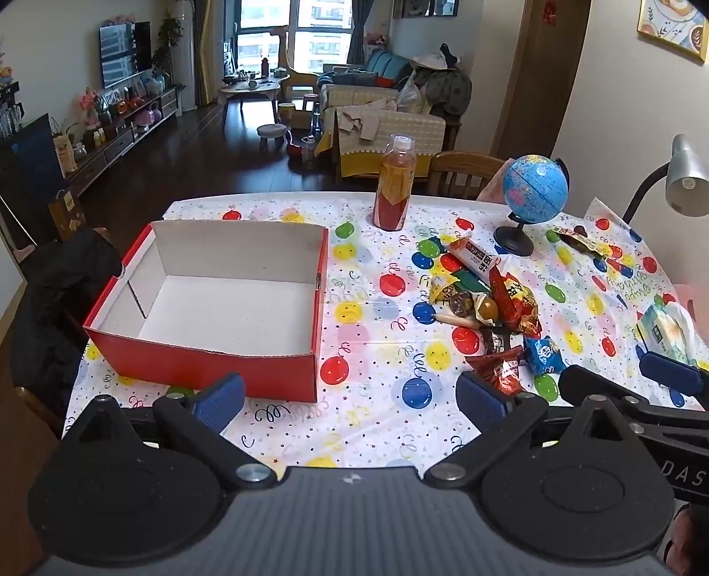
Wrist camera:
> For this image, determine the depth of the surface at (148, 266).
43.6 cm.
> In terms of distance to the camera, which is greater: the surface at (159, 223) or the surface at (525, 197)?
The surface at (525, 197).
> how far is it the surface at (396, 131) to the surface at (525, 197)
158.6 cm.
> Farther one, the surface at (352, 382) or the surface at (390, 83)?
The surface at (390, 83).
